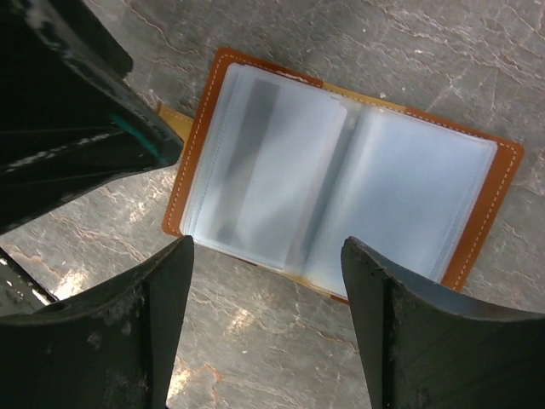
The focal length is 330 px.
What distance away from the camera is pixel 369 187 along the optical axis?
16.4 centimetres

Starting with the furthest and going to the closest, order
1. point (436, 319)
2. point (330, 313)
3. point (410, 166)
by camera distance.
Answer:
point (330, 313), point (410, 166), point (436, 319)

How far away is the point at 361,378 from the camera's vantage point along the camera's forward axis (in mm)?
193

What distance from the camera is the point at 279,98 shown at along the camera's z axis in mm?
165

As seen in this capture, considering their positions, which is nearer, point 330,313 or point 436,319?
point 436,319

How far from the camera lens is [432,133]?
155mm

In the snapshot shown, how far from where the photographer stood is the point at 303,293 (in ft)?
0.620

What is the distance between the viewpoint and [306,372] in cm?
19.5

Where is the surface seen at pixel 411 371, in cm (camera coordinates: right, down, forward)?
(3.3, 3.9, 7.8)

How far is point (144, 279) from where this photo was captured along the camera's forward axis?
95 millimetres

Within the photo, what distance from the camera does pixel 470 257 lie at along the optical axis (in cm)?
17.8

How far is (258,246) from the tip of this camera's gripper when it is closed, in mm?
26

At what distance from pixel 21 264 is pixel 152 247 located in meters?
0.085

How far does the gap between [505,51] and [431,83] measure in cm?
3.8

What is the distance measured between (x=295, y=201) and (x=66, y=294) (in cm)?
15.1

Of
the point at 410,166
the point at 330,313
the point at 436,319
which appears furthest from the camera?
the point at 330,313

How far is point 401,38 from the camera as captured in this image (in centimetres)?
16.7

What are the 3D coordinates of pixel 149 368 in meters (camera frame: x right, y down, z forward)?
(-0.035, 0.046, 0.094)

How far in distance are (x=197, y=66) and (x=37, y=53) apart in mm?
113

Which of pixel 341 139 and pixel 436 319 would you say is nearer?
pixel 436 319

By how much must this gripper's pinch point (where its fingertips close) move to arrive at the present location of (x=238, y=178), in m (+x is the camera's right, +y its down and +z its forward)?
(-0.014, -0.032, 0.022)

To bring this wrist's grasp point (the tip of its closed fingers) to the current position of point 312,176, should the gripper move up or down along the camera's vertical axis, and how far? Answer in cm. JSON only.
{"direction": "up", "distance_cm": 3.2}

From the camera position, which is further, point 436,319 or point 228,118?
point 228,118

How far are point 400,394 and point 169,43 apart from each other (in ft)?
0.608

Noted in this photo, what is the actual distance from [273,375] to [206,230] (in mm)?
97

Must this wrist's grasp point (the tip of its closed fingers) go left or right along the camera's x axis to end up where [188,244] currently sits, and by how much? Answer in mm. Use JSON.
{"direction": "left", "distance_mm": 33}

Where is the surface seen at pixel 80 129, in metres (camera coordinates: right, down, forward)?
(-0.055, -0.022, 0.095)
